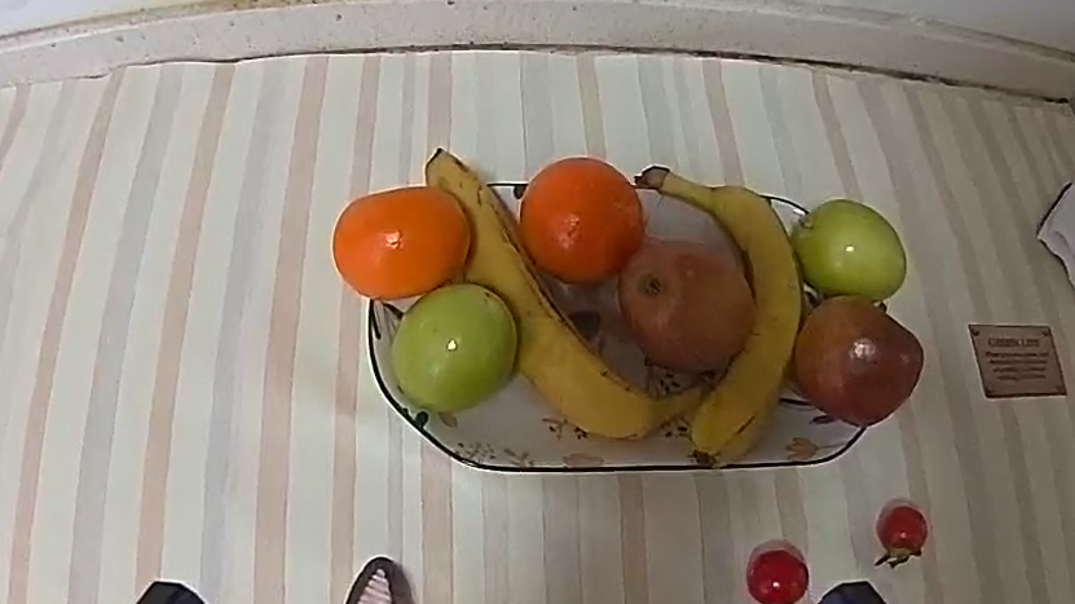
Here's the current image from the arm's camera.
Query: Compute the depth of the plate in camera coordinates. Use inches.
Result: About 15.2 inches from the camera.
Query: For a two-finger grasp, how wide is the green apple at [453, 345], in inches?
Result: I'd put it at 2.3 inches.
